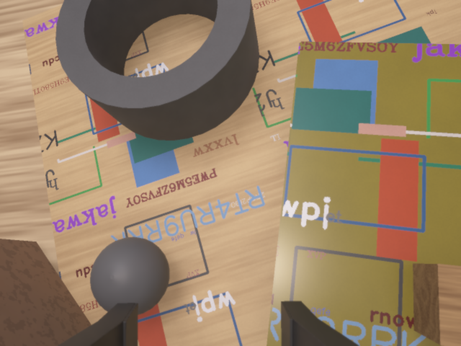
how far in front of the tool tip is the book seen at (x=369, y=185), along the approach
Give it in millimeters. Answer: Approx. 25 mm.
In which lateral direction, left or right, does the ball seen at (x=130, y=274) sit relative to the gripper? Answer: Left!
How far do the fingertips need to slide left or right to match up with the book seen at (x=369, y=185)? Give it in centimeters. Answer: Probably 8.1 cm to the right.
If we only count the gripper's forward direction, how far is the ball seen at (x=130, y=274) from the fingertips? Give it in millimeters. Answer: 15 mm more.
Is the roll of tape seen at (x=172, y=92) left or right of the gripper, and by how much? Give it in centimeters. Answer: Should be 1.9 cm to the left.
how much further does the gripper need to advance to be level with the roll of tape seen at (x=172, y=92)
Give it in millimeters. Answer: Approx. 23 mm.
